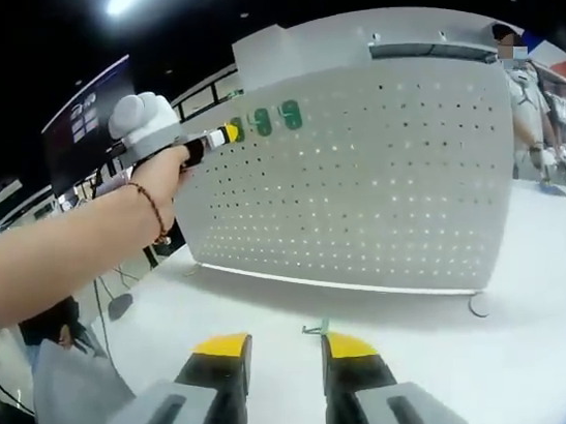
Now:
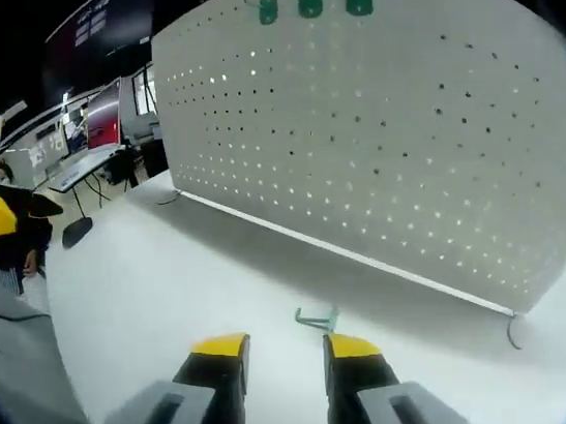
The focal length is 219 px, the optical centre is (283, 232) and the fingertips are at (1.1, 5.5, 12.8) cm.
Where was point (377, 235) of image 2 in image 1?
[358, 257]
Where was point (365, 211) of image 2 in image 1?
[345, 243]
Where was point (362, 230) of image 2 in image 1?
[347, 256]
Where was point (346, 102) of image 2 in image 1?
[314, 176]
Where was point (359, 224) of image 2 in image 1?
[344, 253]
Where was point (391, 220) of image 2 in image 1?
[364, 245]
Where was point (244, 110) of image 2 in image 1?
[239, 192]
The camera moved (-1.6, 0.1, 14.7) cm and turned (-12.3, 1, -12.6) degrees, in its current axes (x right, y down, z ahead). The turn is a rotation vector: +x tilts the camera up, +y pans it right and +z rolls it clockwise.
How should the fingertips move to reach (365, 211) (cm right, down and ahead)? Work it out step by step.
Match in image 1: (345, 243)
Lens distortion: too large to triangulate
Depth ≈ 23.8 cm
Right of the camera ≈ 9.4 cm
Down from the camera ≈ -2.4 cm
From the fingertips = (right, down, depth) - fingertips = (9.4, -2.4, 23.8) - (1.1, 5.5, 12.8) = (8.3, -7.9, 11.0) cm
Between the fingers? no
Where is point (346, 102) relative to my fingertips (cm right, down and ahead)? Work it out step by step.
Match in image 1: (314, 176)
Lens distortion: too large to triangulate
Depth ≈ 18.3 cm
Right of the camera ≈ 6.2 cm
Down from the camera ≈ -12.8 cm
From the fingertips = (right, down, depth) - fingertips = (6.2, -12.8, 18.3) - (1.1, 5.5, 12.8) = (5.1, -18.3, 5.5) cm
Between the fingers? no
